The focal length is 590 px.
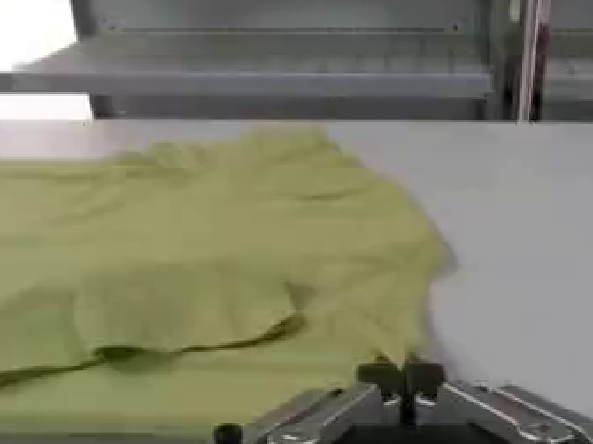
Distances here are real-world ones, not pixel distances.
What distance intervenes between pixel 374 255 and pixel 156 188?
19.1cm

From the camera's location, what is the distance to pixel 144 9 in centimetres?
141.5

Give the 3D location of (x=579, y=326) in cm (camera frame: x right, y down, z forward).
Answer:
(13.6, 5.0, 26.3)

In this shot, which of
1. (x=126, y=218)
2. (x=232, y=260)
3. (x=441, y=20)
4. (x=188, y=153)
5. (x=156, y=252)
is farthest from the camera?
(x=441, y=20)

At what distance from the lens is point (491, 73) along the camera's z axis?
96.2cm

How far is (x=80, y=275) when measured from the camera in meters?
0.35

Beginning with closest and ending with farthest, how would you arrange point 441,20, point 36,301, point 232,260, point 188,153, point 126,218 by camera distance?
1. point 36,301
2. point 232,260
3. point 126,218
4. point 188,153
5. point 441,20

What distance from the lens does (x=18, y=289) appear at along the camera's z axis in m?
0.34

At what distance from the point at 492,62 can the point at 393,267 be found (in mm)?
764

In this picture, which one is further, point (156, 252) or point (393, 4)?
point (393, 4)

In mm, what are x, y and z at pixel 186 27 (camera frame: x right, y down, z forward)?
(-242, -442, 1413)

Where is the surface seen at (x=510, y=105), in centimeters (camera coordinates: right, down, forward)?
(32.7, -17.8, 86.4)

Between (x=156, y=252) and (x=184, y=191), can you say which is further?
(x=184, y=191)

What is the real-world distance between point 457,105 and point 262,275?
1.11m

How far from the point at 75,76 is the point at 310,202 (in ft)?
2.81

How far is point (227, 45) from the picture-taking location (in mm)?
1261

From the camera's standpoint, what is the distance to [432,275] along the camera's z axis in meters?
0.31

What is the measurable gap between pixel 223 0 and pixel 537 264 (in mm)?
1204

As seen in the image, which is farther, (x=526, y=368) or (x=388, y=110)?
(x=388, y=110)

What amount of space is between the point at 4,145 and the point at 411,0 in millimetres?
963

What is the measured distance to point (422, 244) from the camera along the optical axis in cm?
33.8

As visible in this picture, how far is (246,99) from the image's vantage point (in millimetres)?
1407

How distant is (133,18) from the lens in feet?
4.70
